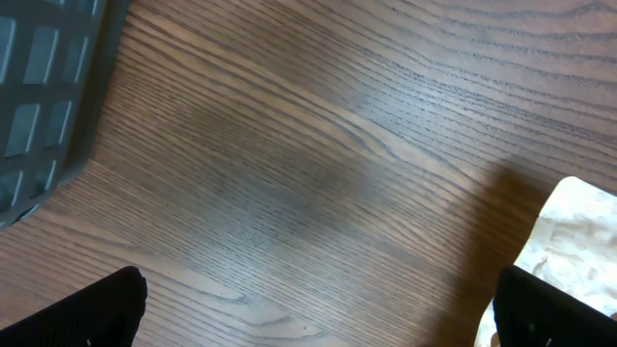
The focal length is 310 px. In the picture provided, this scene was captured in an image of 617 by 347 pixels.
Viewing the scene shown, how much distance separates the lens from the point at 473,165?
0.215 m

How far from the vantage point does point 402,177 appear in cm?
21.8

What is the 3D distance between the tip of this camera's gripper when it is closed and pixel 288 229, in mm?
136

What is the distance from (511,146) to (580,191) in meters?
0.055

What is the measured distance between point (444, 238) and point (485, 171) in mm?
55

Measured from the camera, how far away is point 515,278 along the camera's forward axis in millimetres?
77

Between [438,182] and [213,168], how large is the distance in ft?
0.519

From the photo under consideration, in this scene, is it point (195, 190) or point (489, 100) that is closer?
point (489, 100)

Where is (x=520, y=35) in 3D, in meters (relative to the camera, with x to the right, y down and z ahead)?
(0.132, -0.088, 0.195)

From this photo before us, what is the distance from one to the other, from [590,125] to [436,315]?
0.562ft

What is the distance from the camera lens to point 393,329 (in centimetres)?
24.6

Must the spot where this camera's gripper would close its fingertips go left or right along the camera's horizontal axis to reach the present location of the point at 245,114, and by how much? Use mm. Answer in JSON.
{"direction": "left", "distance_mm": 43}

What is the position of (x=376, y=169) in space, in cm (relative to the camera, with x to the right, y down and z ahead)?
(4.6, -0.4, 21.8)

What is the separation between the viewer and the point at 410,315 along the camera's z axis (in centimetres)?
24.3

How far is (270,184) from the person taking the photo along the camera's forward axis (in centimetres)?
22.3

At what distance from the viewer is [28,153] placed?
15.2 cm

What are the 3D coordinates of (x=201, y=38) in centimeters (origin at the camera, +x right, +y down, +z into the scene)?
(-7.1, -8.9, 20.3)

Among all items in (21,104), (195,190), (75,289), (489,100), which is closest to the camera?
(21,104)

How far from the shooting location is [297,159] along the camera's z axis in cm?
21.8

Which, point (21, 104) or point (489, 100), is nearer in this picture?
point (21, 104)

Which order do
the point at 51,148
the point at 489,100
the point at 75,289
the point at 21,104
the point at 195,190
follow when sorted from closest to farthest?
the point at 21,104, the point at 51,148, the point at 489,100, the point at 195,190, the point at 75,289

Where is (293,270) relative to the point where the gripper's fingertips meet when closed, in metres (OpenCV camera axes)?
(-0.012, 0.039, 0.142)

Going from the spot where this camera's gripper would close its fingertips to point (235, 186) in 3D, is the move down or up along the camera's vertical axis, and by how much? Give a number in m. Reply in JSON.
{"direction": "up", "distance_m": 0.025}

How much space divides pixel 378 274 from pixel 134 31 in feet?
0.787

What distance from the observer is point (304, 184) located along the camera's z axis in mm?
222

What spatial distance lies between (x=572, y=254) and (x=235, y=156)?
24.2cm

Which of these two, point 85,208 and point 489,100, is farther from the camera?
point 85,208
